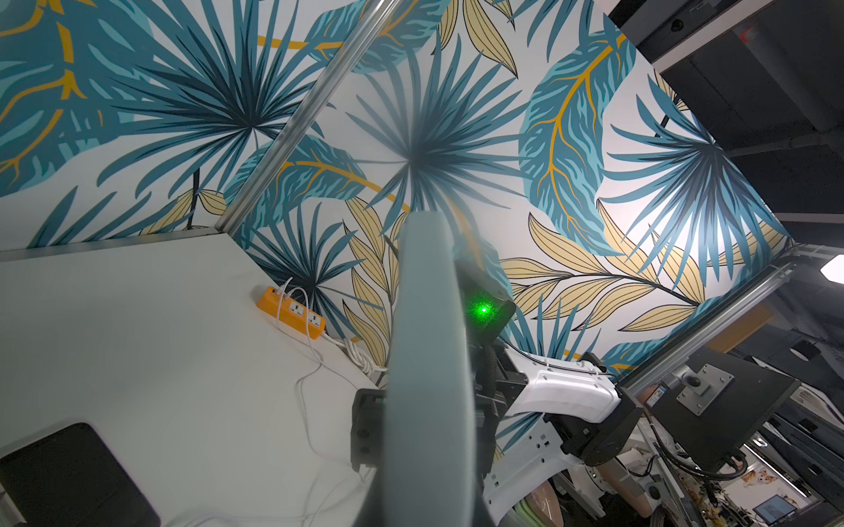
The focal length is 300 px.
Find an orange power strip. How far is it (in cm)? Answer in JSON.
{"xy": [291, 315], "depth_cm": 68.7}
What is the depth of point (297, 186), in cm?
77.0
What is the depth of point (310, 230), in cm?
78.7
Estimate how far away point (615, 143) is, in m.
0.660
